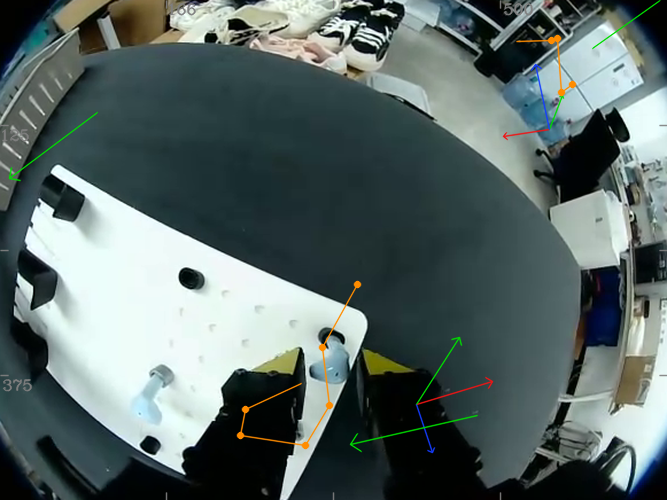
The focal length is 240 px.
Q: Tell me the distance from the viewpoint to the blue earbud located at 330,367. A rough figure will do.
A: About 8 cm
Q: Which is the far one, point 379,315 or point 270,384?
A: Point 379,315
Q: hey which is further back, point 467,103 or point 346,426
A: Point 467,103
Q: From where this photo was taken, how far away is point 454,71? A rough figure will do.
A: About 148 cm
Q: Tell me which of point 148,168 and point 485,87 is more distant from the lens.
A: Point 485,87
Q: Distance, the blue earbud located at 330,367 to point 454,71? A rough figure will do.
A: About 237 cm
